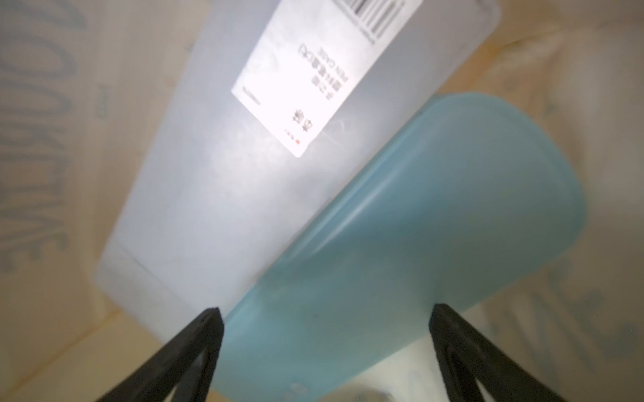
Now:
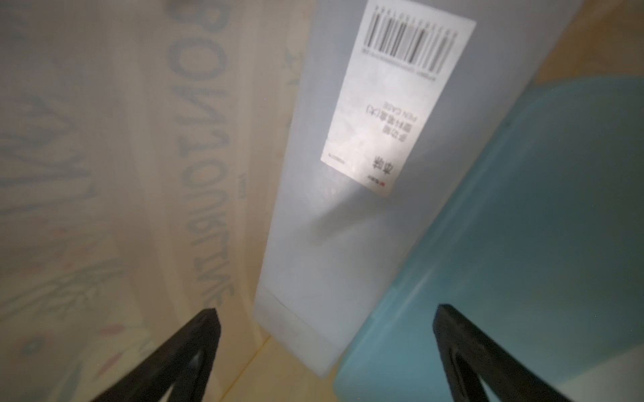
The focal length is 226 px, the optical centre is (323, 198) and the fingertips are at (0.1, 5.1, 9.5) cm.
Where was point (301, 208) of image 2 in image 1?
[192, 146]
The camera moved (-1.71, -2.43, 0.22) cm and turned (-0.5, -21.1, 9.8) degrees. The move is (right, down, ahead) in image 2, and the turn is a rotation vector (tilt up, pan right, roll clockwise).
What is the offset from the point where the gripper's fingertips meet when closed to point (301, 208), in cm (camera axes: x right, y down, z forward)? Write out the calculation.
Same point in image 1: (192, 146)
Lens distortion: small, but non-square pixels can throw off triangulation
Depth ≈ 13.1 cm
Right of the camera = (x − centre x) × depth / focal length = (301 − 323) × 13.1 / 226 = -1.3 cm
Down from the camera = (y − centre y) × depth / focal length = (208 − 198) × 13.1 / 226 = 0.6 cm
From the fingertips = (right, down, depth) − fingertips = (-1.3, 0.6, 13.1) − (0.1, 5.1, 9.5) = (-1.4, -4.5, 3.6) cm
Is that point where the fingertips would close? no
